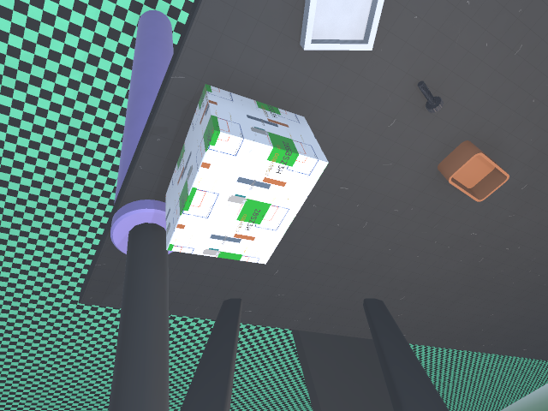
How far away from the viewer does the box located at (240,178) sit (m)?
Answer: 0.377 metres
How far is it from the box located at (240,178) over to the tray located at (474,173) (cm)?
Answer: 38.2 centimetres
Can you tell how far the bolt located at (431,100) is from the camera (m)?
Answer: 0.462 metres
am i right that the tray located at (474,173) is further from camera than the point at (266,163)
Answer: yep
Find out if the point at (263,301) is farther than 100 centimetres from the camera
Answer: nope
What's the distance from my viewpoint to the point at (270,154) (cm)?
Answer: 36.6 centimetres
